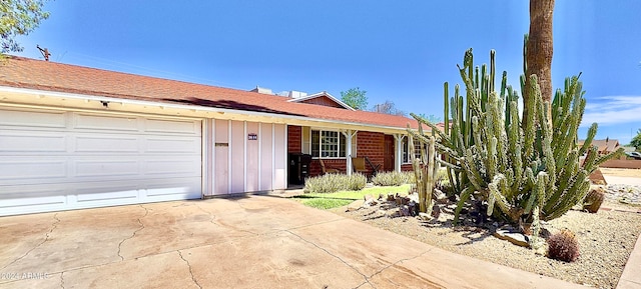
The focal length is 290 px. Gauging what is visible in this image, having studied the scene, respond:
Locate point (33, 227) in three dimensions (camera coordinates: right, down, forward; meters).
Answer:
(-5.08, 1.47, 5.15)

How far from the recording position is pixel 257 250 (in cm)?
422

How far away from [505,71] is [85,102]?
30.2ft

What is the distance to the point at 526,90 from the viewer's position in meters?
5.95

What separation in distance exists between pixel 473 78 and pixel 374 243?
427 centimetres

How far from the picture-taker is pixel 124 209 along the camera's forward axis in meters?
6.72

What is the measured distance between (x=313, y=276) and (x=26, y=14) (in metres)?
7.31

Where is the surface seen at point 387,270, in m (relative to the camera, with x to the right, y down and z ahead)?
(0.83, 1.57, 3.62)

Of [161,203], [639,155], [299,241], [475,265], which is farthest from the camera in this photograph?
[639,155]

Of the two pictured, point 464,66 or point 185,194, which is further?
point 185,194

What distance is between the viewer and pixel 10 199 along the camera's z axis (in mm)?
5953

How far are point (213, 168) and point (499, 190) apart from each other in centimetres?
691

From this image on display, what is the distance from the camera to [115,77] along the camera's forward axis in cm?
888

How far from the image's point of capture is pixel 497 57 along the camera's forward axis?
6.63m

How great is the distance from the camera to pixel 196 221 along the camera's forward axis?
5.75 metres

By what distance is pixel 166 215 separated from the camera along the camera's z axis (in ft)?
20.3

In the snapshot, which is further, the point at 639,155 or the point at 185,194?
the point at 639,155

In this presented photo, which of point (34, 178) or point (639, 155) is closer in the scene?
point (34, 178)

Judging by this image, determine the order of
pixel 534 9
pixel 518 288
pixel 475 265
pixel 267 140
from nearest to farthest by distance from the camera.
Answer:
pixel 518 288, pixel 475 265, pixel 534 9, pixel 267 140

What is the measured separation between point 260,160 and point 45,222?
5.03 m

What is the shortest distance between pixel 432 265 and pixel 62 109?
7888 mm

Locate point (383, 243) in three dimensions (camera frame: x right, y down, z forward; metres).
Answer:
(1.00, 1.58, 4.64)

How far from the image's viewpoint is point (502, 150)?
16.1 feet
